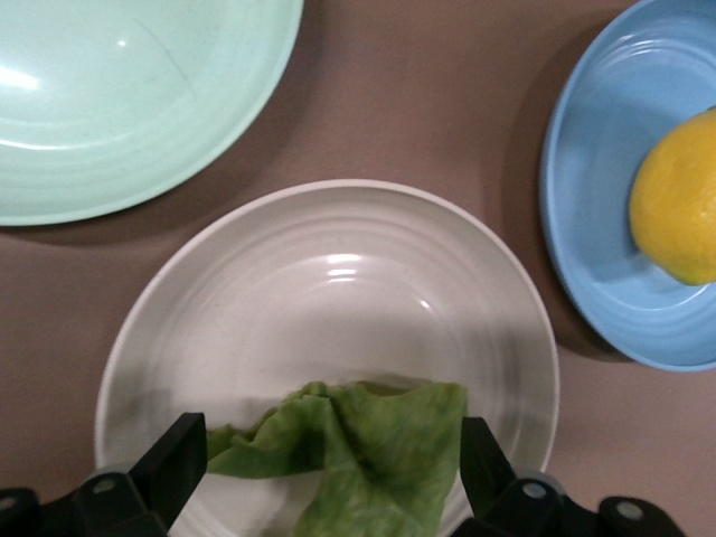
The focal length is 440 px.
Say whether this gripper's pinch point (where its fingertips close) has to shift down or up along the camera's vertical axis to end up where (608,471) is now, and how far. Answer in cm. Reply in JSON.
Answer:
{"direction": "down", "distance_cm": 5.4}

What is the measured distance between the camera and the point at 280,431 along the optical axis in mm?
177

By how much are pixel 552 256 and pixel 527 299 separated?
0.029 meters

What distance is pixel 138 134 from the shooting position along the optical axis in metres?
0.164

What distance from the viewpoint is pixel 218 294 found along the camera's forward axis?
17.9 cm

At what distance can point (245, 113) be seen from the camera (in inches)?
6.22

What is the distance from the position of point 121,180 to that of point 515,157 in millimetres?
180

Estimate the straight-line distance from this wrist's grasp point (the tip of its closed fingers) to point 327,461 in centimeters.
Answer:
2.0

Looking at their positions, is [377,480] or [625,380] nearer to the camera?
[377,480]

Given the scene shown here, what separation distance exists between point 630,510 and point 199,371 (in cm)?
15.4

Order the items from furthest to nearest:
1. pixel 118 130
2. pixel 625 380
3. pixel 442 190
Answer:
1. pixel 625 380
2. pixel 442 190
3. pixel 118 130

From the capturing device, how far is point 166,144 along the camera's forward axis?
16.3 cm

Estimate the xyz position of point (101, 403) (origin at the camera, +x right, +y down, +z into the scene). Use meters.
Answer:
(-0.092, 0.046, 0.151)

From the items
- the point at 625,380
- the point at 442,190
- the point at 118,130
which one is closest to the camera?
the point at 118,130

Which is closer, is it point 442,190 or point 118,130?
point 118,130

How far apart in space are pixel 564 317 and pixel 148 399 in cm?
20.7

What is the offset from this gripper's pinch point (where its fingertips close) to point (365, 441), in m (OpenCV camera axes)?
(0.012, 0.008, 0.017)

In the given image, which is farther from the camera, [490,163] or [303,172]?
[490,163]

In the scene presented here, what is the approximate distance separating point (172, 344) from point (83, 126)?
0.088 metres

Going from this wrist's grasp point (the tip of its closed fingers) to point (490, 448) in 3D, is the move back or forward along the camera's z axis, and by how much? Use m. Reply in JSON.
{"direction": "back", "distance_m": 0.038}

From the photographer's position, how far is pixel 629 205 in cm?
22.9

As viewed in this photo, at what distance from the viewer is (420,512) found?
0.182 meters

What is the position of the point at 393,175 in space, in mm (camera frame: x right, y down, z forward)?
(15, -46, 203)

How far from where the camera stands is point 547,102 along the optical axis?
224 millimetres

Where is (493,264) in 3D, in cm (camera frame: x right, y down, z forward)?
(6.1, -0.4, 19.9)

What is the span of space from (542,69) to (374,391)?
0.183 meters

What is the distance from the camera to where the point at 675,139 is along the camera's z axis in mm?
208
